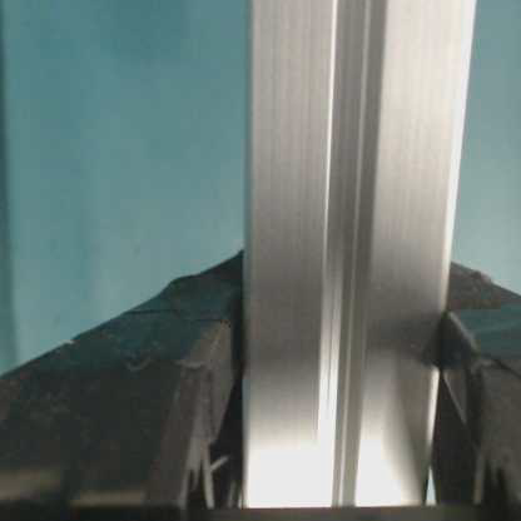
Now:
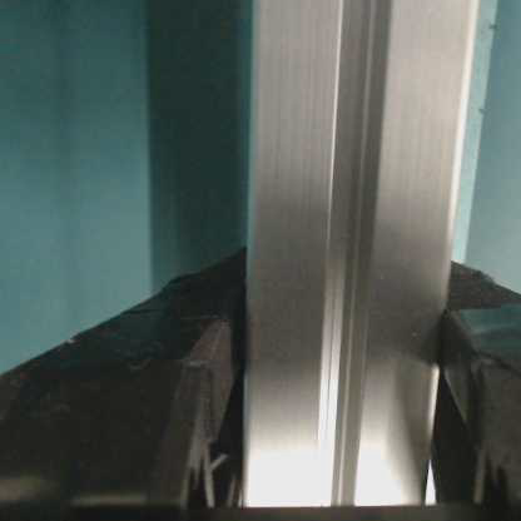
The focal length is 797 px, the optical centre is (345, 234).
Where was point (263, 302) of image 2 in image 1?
moved
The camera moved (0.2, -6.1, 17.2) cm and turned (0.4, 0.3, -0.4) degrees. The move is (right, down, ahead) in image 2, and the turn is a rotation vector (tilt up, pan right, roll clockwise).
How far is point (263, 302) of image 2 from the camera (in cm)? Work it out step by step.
Same point in image 1: it moved, so can't triangulate
Depth ≈ 11.6 cm
